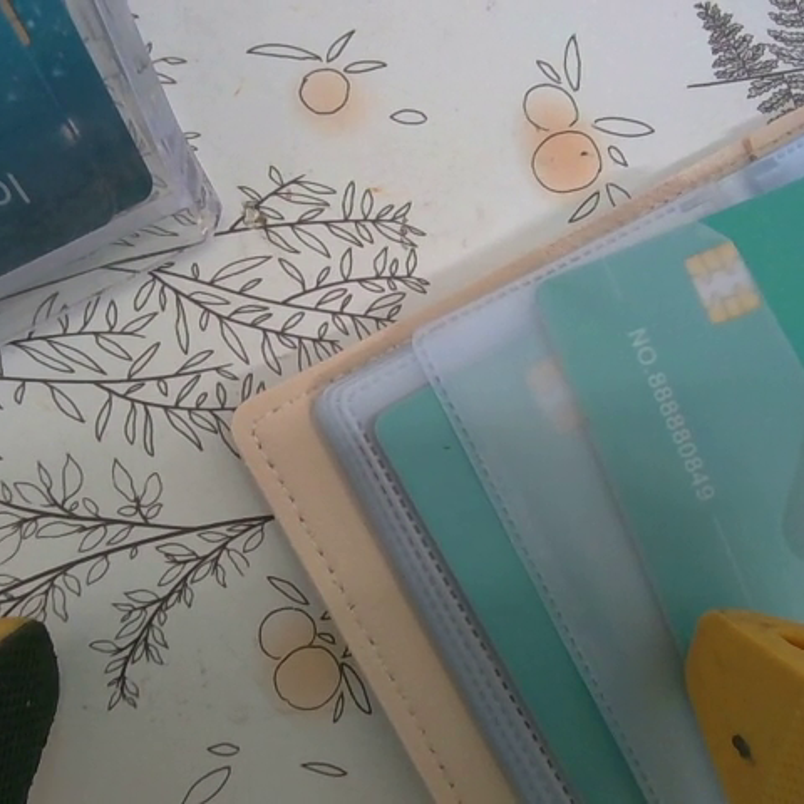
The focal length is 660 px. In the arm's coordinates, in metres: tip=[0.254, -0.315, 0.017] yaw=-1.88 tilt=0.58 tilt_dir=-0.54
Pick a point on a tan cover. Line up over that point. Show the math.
Tan cover: at (300, 478)
Going straight down, the gripper lands at: (365, 642)
Error right in the picture ≈ -0.009 m
Error up in the picture ≈ 0.024 m
Picture right, in the arm's axes = (cos(yaw), sin(yaw)) = (cos(-1.88), sin(-1.88)) = (-0.304, -0.953)
Picture up, in the arm's axes = (-sin(yaw), cos(yaw)) = (0.953, -0.304)
Move = error right × picture right + error up × picture up = -0.009 × (-0.304, -0.953) + 0.024 × (0.953, -0.304) = (0.026, 0.001) m
New position = tip + move = (0.254, -0.315) + (0.026, 0.001) = (0.280, -0.314) m
Length of the move = √(0.026² + 0.001²) = 0.026 m
Lined up before moving (within 0.02 m)? 0.026 ≥ 0.02, so no
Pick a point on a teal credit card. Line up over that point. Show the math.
Teal credit card: at (724, 347)
Going straight down, the gripper lands at: (365, 642)
Error right in the picture ≈ 0.055 m
Error up in the picture ≈ 0.043 m
Picture right, in the arm's axes = (cos(yaw), sin(yaw)) = (cos(-1.88), sin(-1.88)) = (-0.304, -0.953)
Picture up, in the arm's axes = (-sin(yaw), cos(yaw)) = (0.953, -0.304)
Move = error right × picture right + error up × picture up = 0.055 × (-0.304, -0.953) + 0.043 × (0.953, -0.304) = (0.024, -0.065) m
New position = tip + move = (0.254, -0.315) + (0.024, -0.065) = (0.278, -0.380) m
Length of the move = √(0.024² + (-0.065)²) = 0.069 m
Lined up before moving (within 0.02 m)? 0.069 ≥ 0.02, so no
